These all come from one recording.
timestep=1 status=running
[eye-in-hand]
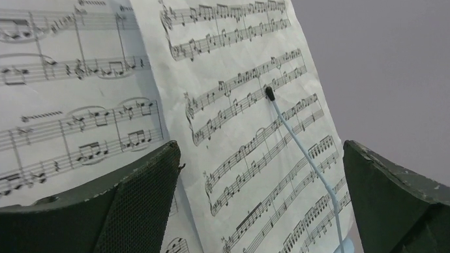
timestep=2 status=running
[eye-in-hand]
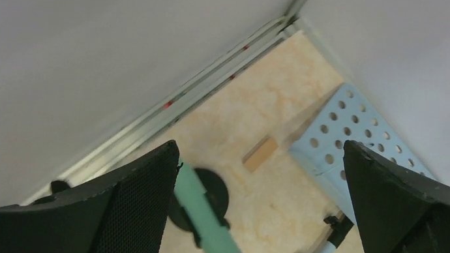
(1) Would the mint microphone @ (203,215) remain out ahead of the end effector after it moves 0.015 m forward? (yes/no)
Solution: yes
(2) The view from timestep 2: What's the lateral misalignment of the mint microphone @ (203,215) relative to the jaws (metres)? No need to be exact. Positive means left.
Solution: 0.07
